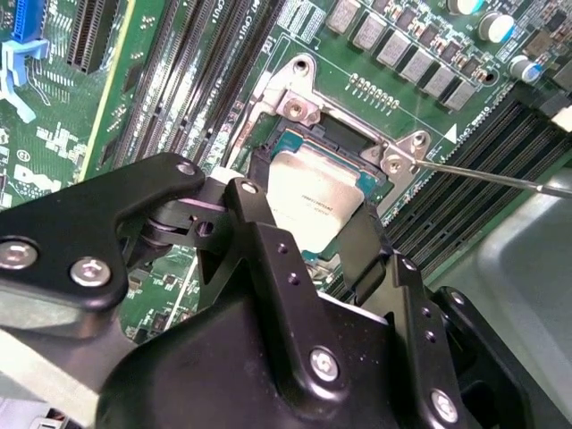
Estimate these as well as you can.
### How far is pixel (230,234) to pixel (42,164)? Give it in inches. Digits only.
3.9

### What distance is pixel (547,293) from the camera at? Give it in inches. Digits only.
5.5

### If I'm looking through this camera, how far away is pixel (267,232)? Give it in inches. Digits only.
3.4

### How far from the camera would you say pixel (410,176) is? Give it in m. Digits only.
0.151

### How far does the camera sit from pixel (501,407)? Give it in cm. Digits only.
8.7

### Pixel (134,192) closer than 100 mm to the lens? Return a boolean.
True

